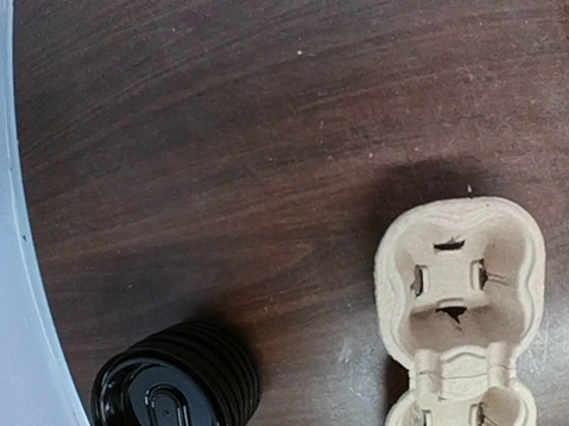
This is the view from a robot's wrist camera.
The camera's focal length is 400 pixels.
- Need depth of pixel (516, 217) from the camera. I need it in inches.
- Pixel (516, 217) is at a depth of 8.1in.
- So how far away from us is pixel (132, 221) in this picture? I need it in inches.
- In this image, the depth of pixel (132, 221) is roughly 11.8in.
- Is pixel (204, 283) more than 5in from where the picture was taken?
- Yes.
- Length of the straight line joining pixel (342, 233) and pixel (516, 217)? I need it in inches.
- Straight-line distance, pixel (342, 233) to pixel (516, 217): 4.5in.
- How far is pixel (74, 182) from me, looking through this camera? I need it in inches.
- The camera sees pixel (74, 182) at a depth of 12.3in.
